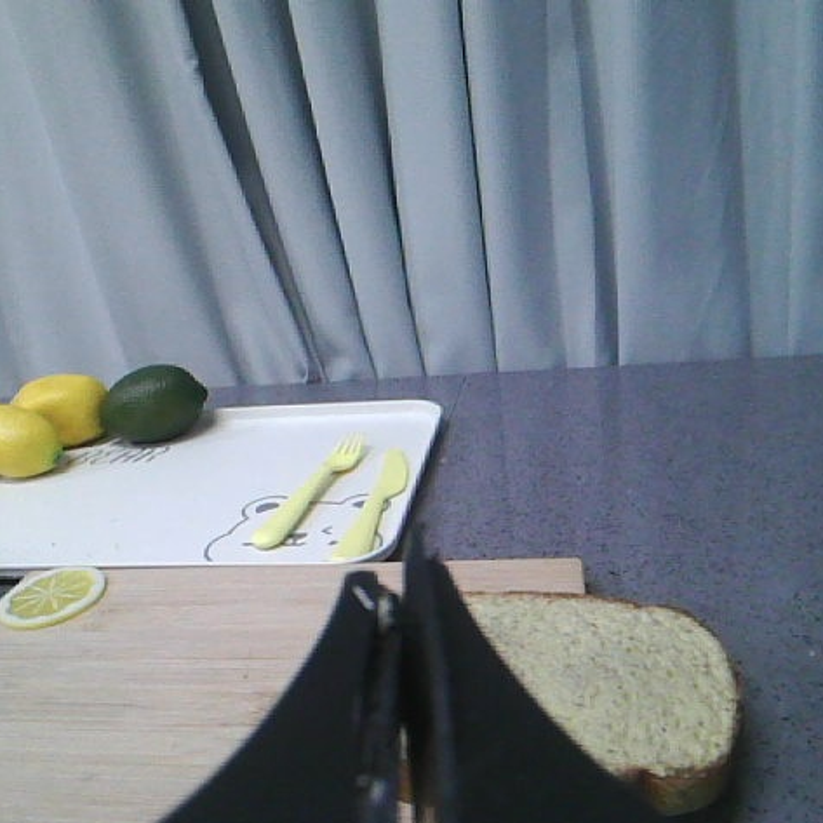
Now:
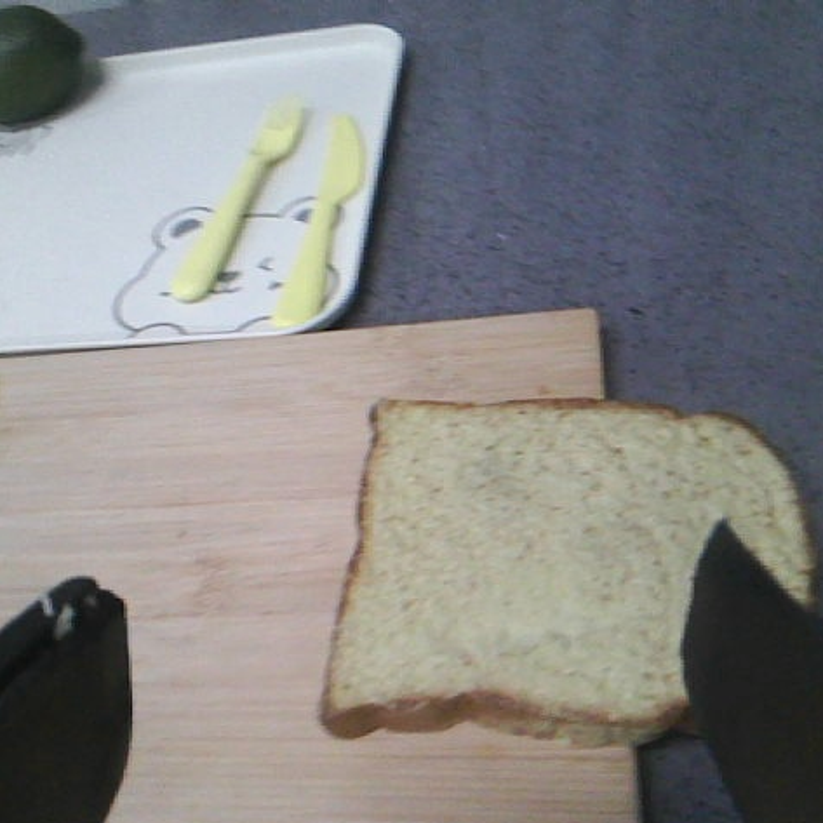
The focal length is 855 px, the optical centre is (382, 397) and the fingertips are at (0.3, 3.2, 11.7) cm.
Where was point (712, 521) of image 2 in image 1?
[662, 666]
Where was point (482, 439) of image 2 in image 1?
[489, 612]
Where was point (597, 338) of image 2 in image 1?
[581, 576]
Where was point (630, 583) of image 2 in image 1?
[599, 698]
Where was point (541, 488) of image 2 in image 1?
[533, 641]
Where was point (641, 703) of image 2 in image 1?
[605, 767]
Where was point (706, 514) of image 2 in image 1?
[658, 663]
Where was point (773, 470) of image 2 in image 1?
[708, 641]
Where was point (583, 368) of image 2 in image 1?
[570, 588]
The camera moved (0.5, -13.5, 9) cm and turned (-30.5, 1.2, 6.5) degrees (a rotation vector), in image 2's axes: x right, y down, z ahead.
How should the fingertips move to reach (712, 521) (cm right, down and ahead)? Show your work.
Same point in image 1: (662, 666)
Lens distortion: small
Corrected for the turn = (662, 666) rotated by (30.5, -1.2, -6.5) degrees = (641, 168)
Parallax in y = 168 − 521 = -353 px
Pixels from centre = 168 − 397 = -229 px
Depth = (focal length × move down − pixels from centre × move ahead) / parallax = (855 × (-13.5) − (-229) × 9) / (-353) = (-11542.5 − (-2061)) / (-353) = -9481.5 / (-353) = 26.9 cm
Right of the camera = (x − centre x) × depth / focal length = (712 − 382) × 26.9 / 855 = 10.4 cm
Down from the camera = (y − centre y) × depth / focal length = (521 − 397) × 26.9 / 855 = 3.9 cm
From the fingertips = (right, down, depth) − fingertips = (10.4, 3.9, 26.9) − (0.3, 3.2, 11.7) = (10.1, 0.7, 15.2) cm
Between the fingers? no
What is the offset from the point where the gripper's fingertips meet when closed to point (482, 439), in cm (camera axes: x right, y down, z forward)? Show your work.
Same point in image 1: (489, 612)
Lens distortion: small
Corrected for the turn = (489, 612) rotated by (30.5, -1.2, -6.5) degrees = (469, 134)
Parallax in y = 134 − 439 = -305 px
Pixels from centre = 134 − 397 = -263 px
Depth = (focal length × move down − pixels from centre × move ahead) / parallax = (855 × (-13.5) − (-263) × 9) / (-305) = (-11542.5 − (-2367)) / (-305) = -9175.5 / (-305) = 30.1 cm
Right of the camera = (x − centre x) × depth / focal length = (482 − 382) × 30.1 / 855 = 3.5 cm
Down from the camera = (y − centre y) × depth / focal length = (439 − 397) × 30.1 / 855 = 1.5 cm
From the fingertips = (right, down, depth) − fingertips = (3.5, 1.5, 30.1) − (0.3, 3.2, 11.7) = (3.2, -1.7, 18.4) cm
Between the fingers? no
